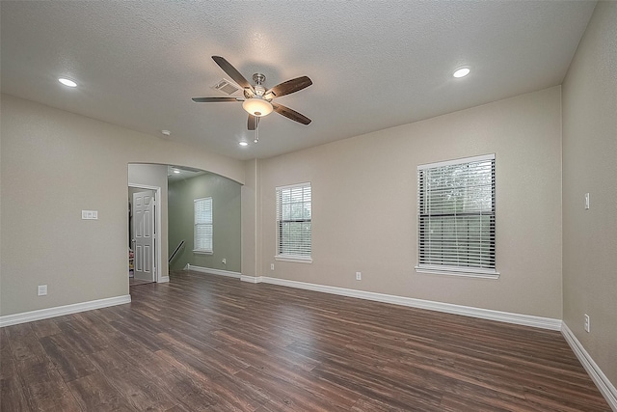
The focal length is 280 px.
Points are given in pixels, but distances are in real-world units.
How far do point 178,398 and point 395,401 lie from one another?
61.3 inches

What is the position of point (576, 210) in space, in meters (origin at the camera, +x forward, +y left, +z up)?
(2.70, -2.60, -0.05)

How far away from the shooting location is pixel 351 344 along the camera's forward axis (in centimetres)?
290

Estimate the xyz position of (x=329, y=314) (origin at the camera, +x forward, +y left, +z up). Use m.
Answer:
(3.96, -0.30, -1.54)

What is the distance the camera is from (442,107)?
3822mm

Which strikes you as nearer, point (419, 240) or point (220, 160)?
point (419, 240)

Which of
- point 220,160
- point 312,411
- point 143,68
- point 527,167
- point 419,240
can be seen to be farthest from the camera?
point 220,160

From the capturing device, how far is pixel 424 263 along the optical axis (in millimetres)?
4199

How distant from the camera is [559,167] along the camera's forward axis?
325 cm

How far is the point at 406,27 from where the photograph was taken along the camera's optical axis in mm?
2289

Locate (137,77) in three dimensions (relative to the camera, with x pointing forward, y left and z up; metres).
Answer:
(3.03, 1.87, 1.40)

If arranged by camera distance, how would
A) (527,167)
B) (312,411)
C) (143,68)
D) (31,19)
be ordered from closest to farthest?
(312,411)
(31,19)
(143,68)
(527,167)

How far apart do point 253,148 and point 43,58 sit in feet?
10.9

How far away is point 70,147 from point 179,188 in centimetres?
495

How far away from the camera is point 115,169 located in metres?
4.59

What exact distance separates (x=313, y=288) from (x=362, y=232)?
157cm

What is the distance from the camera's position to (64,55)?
8.71 ft

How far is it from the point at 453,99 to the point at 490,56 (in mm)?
925

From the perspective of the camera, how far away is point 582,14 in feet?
7.05

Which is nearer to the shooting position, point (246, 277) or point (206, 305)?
point (206, 305)

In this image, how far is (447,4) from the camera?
2.05 m

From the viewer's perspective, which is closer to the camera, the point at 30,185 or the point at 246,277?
the point at 30,185

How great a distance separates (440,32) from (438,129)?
6.55 feet
